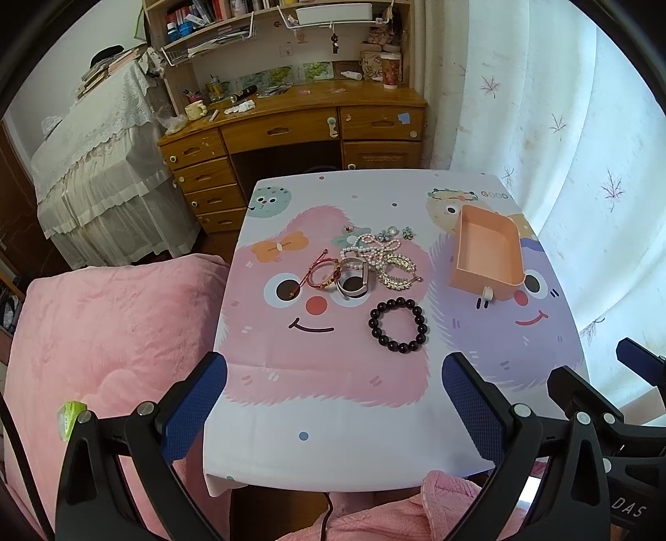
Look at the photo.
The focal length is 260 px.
What's the distance to the jewelry near (374, 261) from the camera position, in m?
=> approx. 0.441 metres
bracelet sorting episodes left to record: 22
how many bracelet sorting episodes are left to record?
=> There are 22 episodes left to record.
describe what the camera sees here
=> Dark gripper jaws reach over a table with a cartoon-print cover holding assorted jewelry and an open peach box, with a pink padded seat on the left, a wooden desk behind and pale curtains on the right.
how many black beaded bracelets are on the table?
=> There is one black beaded bracelet on the table.
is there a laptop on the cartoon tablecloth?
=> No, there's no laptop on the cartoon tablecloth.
